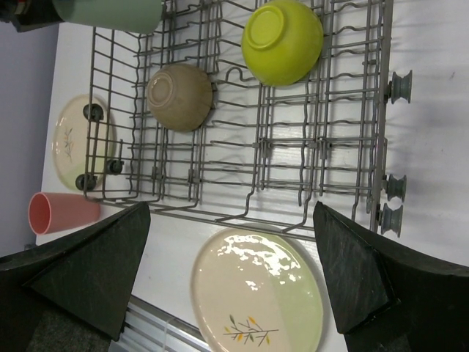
Tell me whether the cream plate @ 256,298 sits left of the fingers.
[A] No
[B] Yes
A
Report fingertip-to-lime-green bowl @ 282,34 range.
[A] 478 mm
[B] 267 mm
B
What is the lateral distance, with direction, from the gripper tips to the tan bowl @ 179,94?
[A] 84 mm to the left
[B] 84 mm to the right
A
How much does the wrist need to advance for the fingertips to be even with the tan bowl @ 179,94?
[A] 179 mm
[B] 421 mm
[C] 117 mm
[D] 275 mm
D
Looking down the gripper's axis, how far ahead of the tips is the cream plate @ 256,298?
[A] 23 mm
[B] 88 mm
[C] 45 mm
C
